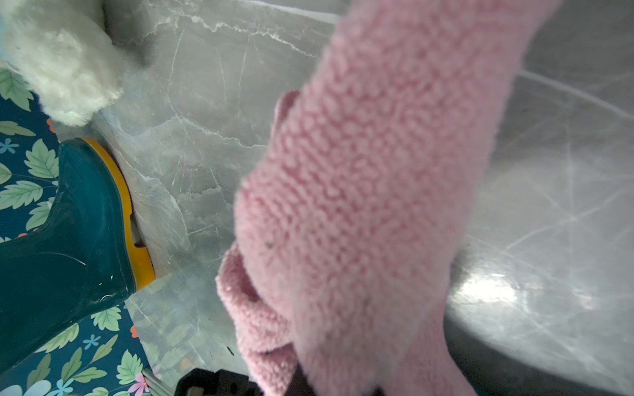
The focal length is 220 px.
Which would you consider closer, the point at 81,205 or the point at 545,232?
the point at 545,232

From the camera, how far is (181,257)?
31.4 cm

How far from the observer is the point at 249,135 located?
0.19 metres

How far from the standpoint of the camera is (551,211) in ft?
0.35

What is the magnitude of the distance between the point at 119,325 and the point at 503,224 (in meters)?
0.83

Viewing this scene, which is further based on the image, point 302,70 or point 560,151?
point 302,70

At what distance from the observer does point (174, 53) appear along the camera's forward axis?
21.1 centimetres

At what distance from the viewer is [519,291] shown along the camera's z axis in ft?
0.40

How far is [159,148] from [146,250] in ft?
0.65

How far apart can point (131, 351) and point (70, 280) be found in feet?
1.40

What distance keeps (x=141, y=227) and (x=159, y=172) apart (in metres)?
0.14

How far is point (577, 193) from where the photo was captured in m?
0.10

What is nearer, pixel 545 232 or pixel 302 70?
pixel 545 232

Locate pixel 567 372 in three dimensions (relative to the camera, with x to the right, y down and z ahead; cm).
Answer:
(13.2, 9.1, 12.1)

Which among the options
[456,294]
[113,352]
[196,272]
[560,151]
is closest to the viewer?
[560,151]

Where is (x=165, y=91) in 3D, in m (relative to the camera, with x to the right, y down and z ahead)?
(-0.168, -0.100, 0.233)

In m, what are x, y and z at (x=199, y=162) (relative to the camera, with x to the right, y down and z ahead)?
(-0.134, -0.031, 0.235)

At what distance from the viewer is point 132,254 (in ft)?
1.16

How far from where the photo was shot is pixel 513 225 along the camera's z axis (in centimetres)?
11.6

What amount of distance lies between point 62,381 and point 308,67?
0.82 m

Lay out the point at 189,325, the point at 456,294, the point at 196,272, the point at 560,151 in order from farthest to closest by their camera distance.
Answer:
the point at 189,325
the point at 196,272
the point at 456,294
the point at 560,151

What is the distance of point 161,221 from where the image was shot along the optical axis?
1.034ft

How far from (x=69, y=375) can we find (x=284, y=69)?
0.80m
